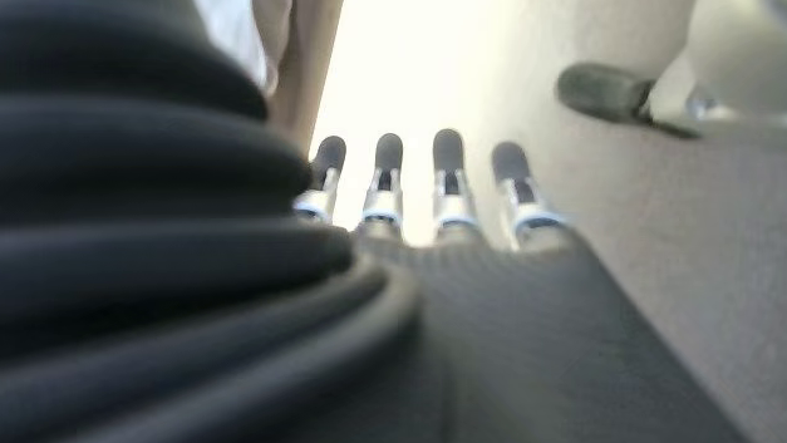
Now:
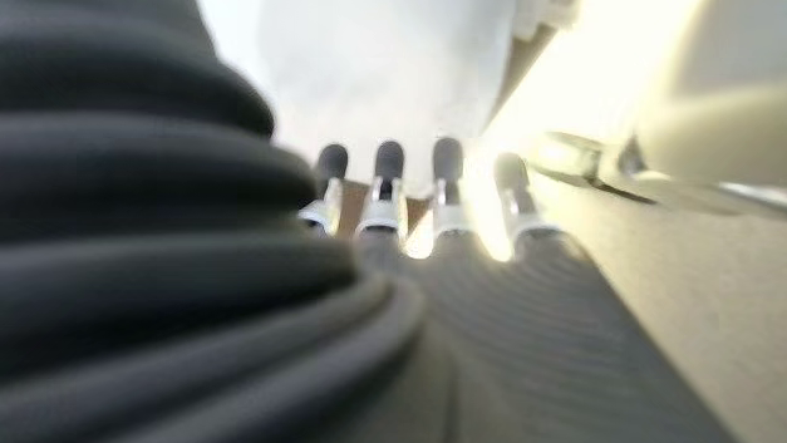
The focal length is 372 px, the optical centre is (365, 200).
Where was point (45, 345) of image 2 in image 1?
on the gripper
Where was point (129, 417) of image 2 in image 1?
on the gripper
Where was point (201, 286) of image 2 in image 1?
on the gripper
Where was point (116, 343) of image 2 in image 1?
on the gripper
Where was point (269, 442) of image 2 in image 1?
on the gripper
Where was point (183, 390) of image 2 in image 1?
on the gripper
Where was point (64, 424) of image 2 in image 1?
on the gripper
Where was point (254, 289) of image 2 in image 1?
on the gripper
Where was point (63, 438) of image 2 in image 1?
on the gripper
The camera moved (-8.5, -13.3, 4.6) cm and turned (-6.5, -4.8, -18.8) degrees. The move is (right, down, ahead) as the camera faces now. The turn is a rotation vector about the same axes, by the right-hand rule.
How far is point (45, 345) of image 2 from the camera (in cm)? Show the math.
Match in image 1: it moves with the camera, so can't triangulate
Depth by eye ~ 4.5 cm
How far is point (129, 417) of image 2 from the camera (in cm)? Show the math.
Match in image 1: it moves with the camera, so can't triangulate
Depth by eye ~ 4.5 cm
